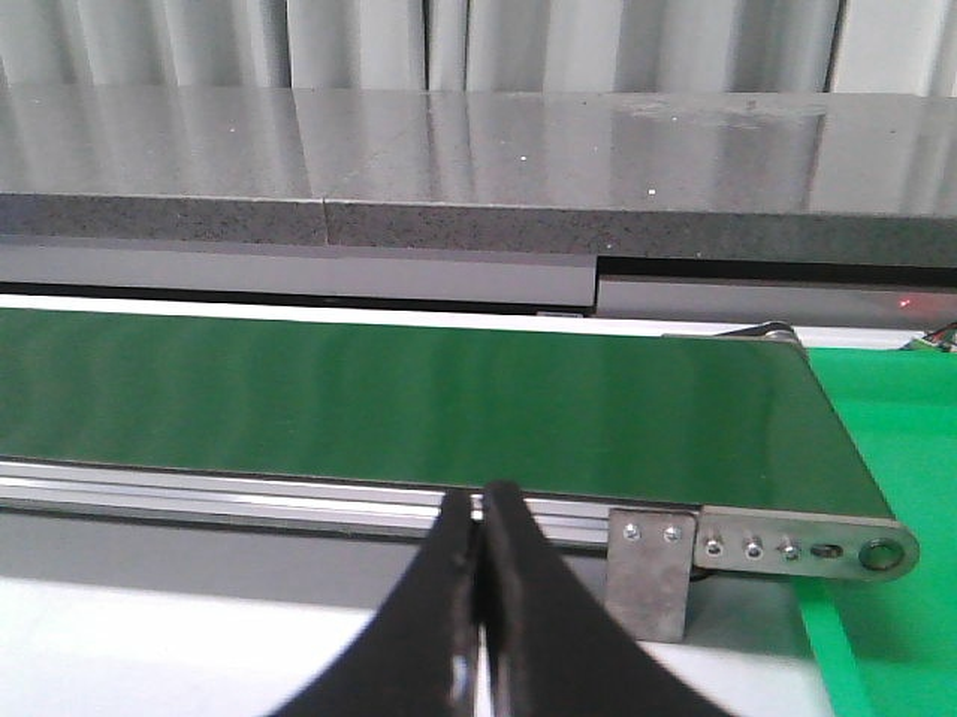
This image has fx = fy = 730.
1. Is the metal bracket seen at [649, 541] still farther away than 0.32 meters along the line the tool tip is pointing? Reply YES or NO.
NO.
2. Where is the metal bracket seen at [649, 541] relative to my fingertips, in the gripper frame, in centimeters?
6.7 centimeters right; 11.0 centimeters down; 15.4 centimeters forward.
